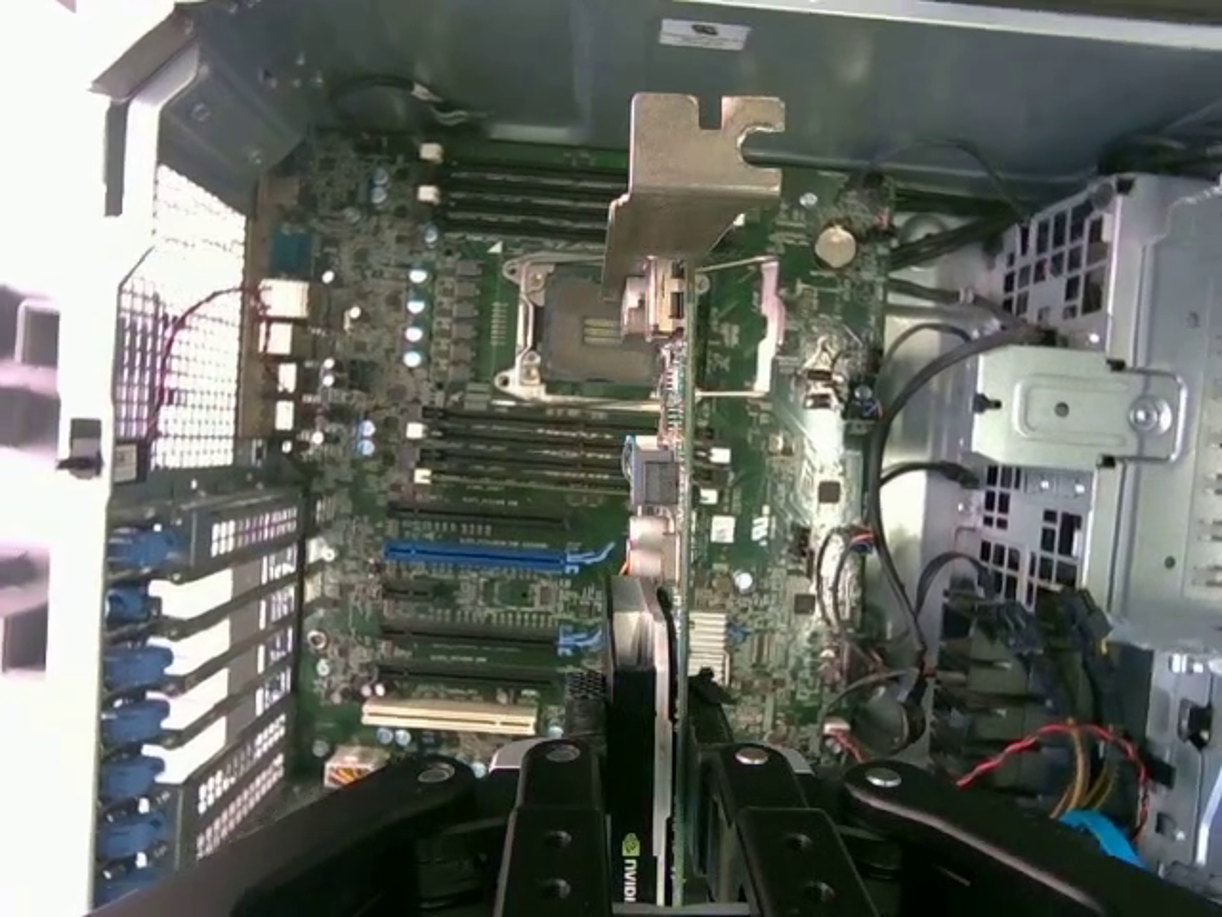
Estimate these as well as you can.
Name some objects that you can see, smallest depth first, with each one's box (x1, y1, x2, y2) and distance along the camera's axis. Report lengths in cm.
- black power cable: [327, 73, 474, 130], 32.3 cm
- black power cable: [865, 325, 1043, 669], 33.1 cm
- black power cable: [855, 138, 1031, 222], 36.3 cm
- green computer motherboard: [263, 136, 890, 772], 37.7 cm
- black power cable: [915, 550, 997, 617], 38.2 cm
- black power cable: [894, 183, 1010, 220], 38.6 cm
- black power cable: [890, 212, 1014, 271], 39.0 cm
- black power cable: [890, 277, 1022, 327], 39.3 cm
- black power cable: [880, 460, 981, 489], 39.3 cm

